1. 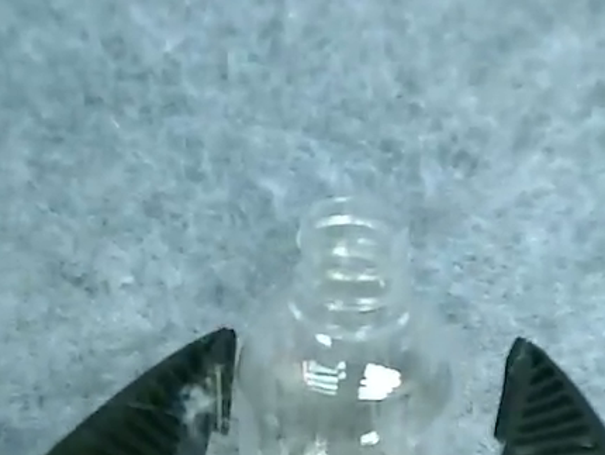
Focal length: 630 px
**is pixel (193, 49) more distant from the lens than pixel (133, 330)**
no

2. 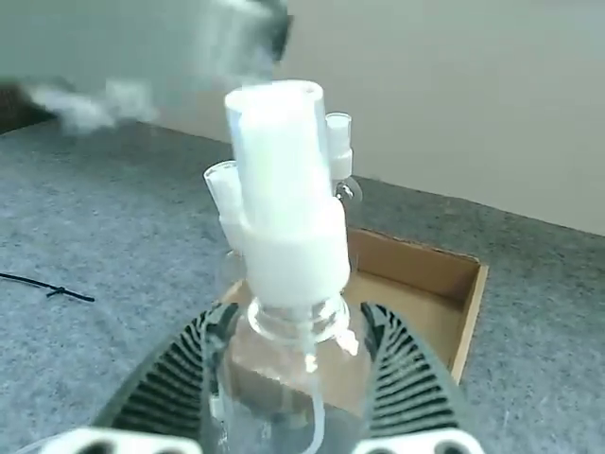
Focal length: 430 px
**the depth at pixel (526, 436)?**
In this image, the depth of pixel (526, 436) is roughly 0.248 meters.

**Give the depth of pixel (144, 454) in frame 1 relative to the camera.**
In camera coordinates, pixel (144, 454) in frame 1 has a depth of 0.092 meters.

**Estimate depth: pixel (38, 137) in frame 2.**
The range from the camera to pixel (38, 137) in frame 2 is 0.600 meters.

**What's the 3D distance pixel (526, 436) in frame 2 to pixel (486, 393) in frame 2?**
A straight line from pixel (526, 436) in frame 2 to pixel (486, 393) in frame 2 would be 0.032 meters long.

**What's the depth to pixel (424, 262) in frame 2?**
The distance from the camera to pixel (424, 262) in frame 2 is 0.339 meters.

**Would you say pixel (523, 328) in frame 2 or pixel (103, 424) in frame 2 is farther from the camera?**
From the camera's viewpoint, the farther of pixel (523, 328) in frame 2 and pixel (103, 424) in frame 2 is pixel (523, 328) in frame 2.

